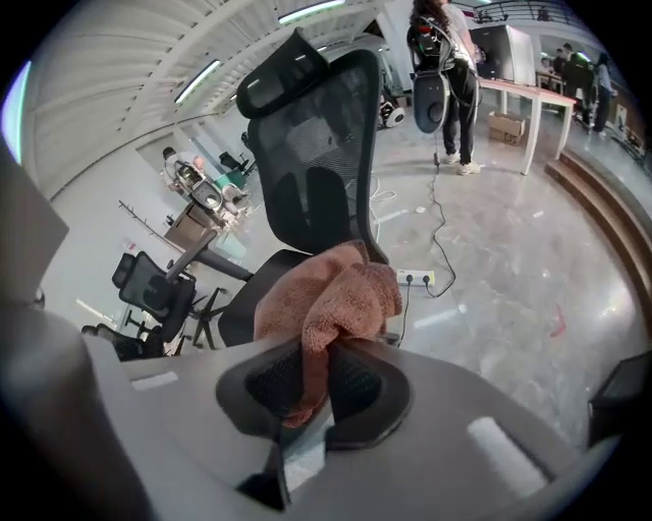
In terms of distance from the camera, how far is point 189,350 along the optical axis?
1.23m

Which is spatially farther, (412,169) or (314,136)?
(412,169)

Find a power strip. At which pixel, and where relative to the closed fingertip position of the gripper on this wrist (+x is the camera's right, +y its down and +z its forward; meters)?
(417, 278), offset (0.523, 0.064, 0.646)

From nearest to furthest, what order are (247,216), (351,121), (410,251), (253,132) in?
(351,121)
(253,132)
(410,251)
(247,216)

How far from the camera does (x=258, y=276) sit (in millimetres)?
628

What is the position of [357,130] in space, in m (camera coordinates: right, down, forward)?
(0.078, -0.280, 0.280)

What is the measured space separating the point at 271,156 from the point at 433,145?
206.1 centimetres

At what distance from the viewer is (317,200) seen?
1.420 feet

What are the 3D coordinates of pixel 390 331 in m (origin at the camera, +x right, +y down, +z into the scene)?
(0.346, 0.376, 0.693)

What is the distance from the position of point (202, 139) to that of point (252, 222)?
463.3cm

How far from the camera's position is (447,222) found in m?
0.86

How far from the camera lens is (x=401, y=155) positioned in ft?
4.96

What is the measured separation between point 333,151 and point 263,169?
12.13 inches

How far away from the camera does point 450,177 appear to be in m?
1.03

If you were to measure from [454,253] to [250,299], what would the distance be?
3.593 ft

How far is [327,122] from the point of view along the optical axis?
1.008 feet

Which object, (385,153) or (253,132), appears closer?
(253,132)

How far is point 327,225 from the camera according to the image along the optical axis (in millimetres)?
455

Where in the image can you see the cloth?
(331, 300)
